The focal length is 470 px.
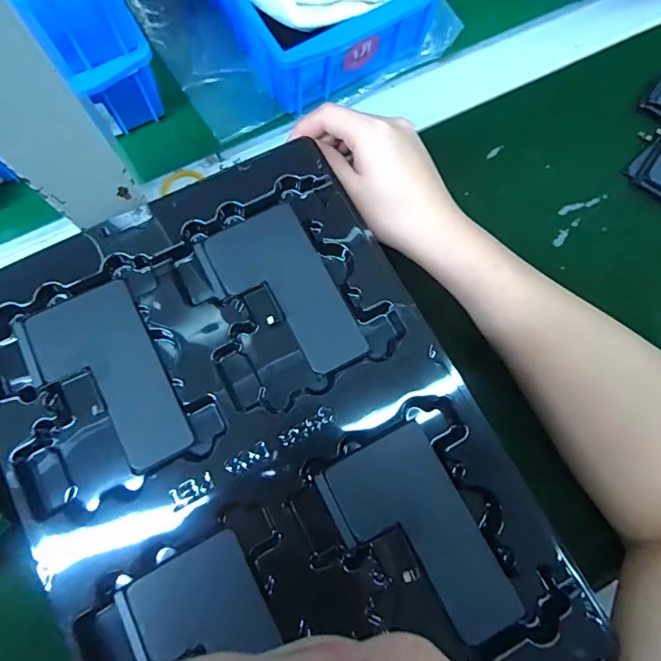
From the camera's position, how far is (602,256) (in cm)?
32.4

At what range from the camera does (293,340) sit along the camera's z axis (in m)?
0.245

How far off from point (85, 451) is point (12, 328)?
7.3 cm

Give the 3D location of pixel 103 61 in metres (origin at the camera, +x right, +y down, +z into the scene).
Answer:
(-0.134, -0.159, 0.261)

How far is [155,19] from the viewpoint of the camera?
0.335 meters

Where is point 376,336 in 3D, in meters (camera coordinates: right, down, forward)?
(0.024, 0.003, 0.250)

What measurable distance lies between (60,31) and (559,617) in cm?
37.1

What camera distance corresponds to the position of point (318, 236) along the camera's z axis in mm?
256

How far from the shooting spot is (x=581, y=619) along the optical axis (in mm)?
219

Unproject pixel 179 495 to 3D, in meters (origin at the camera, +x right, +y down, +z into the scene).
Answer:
(-0.071, 0.076, 0.221)

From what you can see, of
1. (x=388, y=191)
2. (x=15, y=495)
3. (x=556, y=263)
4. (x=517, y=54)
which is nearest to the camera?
(x=15, y=495)

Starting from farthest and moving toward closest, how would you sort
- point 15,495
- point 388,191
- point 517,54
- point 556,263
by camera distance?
point 517,54, point 556,263, point 388,191, point 15,495

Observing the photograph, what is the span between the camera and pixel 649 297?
12.63 inches

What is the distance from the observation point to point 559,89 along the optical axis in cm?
34.7

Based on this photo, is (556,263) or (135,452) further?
(556,263)

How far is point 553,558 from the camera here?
23.1 centimetres

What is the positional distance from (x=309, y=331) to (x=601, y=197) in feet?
0.774

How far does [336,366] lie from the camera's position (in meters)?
0.245

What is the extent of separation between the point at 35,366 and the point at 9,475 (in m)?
0.051

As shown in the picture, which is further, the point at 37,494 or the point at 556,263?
the point at 556,263

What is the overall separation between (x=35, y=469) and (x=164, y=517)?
67 millimetres

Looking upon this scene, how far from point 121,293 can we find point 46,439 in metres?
0.079
